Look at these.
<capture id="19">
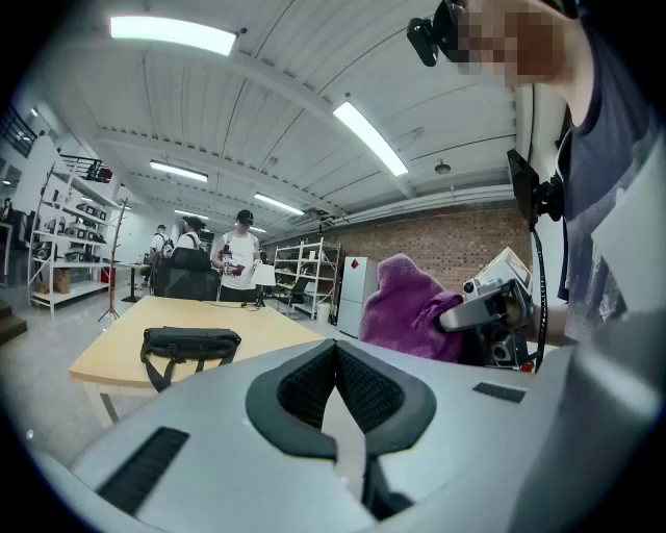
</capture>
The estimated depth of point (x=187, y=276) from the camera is 100 centimeters.
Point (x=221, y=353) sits 42 centimeters from the camera.
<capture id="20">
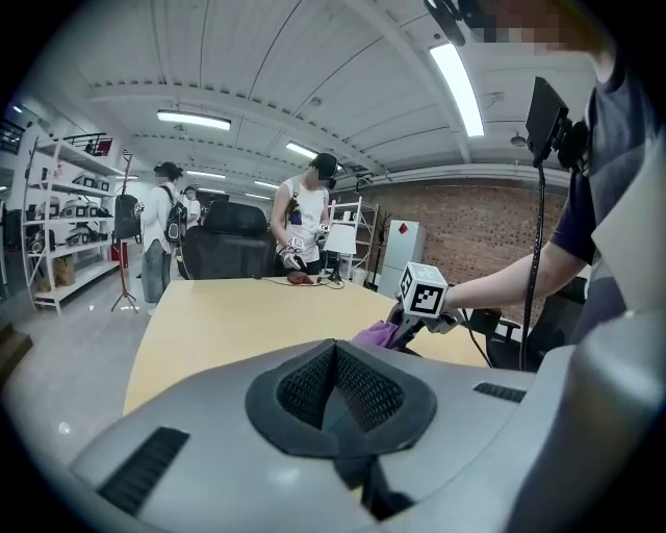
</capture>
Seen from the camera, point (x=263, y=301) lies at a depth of 57 centimeters.
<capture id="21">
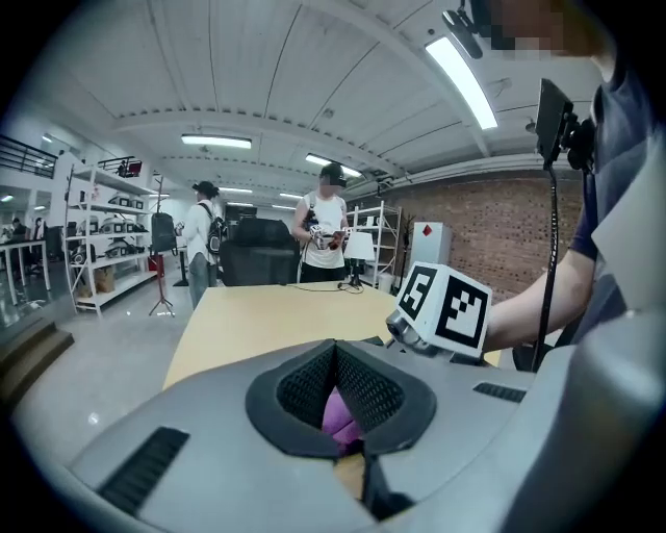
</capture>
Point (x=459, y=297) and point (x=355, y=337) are 42 centimeters apart.
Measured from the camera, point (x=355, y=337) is 47 centimeters away.
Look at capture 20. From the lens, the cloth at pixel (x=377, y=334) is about 32 centimeters away.
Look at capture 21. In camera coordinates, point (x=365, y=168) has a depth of 337 centimeters.
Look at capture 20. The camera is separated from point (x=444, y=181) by 244 centimeters.
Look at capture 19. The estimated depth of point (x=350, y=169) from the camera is 240 centimeters.
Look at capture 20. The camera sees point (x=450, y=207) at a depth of 241 centimeters.
